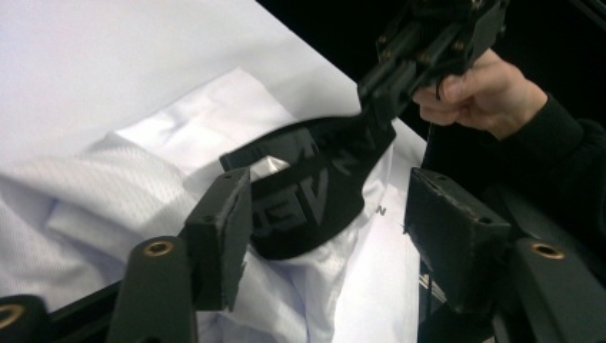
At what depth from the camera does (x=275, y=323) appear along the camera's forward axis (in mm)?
116

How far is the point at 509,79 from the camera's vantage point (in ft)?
0.827

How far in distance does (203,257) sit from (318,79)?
1.066ft

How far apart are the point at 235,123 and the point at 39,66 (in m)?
0.113

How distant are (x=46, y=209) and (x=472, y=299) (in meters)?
0.124

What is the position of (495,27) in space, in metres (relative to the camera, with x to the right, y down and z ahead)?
(0.136, -0.102, 0.218)

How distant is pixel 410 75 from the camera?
198 millimetres

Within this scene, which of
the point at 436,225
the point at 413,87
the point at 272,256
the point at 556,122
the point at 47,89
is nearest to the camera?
the point at 436,225

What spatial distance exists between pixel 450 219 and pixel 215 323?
8.8 cm

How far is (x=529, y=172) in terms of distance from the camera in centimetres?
31.7

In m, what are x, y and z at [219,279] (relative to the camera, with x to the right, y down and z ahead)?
(-0.019, 0.024, 0.069)

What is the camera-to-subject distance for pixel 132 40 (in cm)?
22.5

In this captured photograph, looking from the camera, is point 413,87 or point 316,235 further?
point 413,87

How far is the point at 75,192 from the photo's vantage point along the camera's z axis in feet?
0.300

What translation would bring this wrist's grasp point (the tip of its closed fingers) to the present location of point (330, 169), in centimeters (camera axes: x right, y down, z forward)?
(0.3, -0.9, 3.0)

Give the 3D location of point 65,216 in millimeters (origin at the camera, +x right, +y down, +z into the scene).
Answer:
(-74, 14, 95)

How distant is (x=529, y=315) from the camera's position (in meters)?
0.054

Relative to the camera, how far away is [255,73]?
29.1 cm

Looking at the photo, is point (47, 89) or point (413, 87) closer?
point (47, 89)

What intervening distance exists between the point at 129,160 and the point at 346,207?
9.1 centimetres

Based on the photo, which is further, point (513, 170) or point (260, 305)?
point (513, 170)

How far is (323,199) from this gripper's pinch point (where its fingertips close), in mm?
22

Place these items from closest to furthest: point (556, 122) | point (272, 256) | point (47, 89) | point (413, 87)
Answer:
point (272, 256)
point (47, 89)
point (413, 87)
point (556, 122)

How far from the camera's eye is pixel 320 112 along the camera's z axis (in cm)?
31.4

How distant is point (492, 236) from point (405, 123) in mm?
391

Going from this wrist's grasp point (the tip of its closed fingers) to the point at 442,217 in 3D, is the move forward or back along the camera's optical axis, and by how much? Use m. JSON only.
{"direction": "back", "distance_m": 0.031}

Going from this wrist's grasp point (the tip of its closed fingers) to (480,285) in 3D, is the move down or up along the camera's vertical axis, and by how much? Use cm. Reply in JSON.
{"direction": "down", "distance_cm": 1.9}
